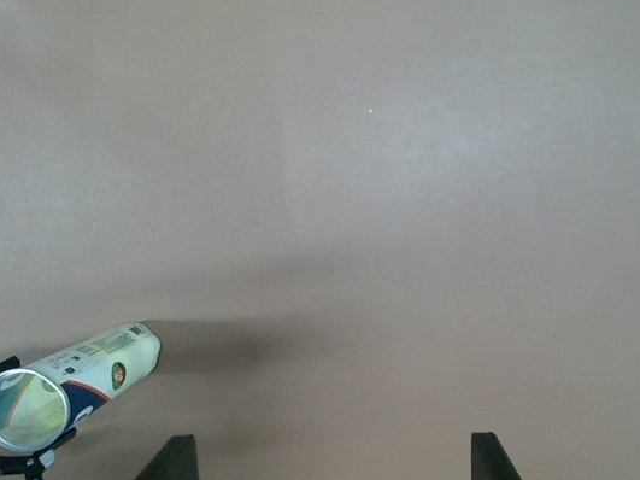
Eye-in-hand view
Query: The can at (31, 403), relative to the gripper: left side or right side?
Result: To reach the can, the hand has to go left.
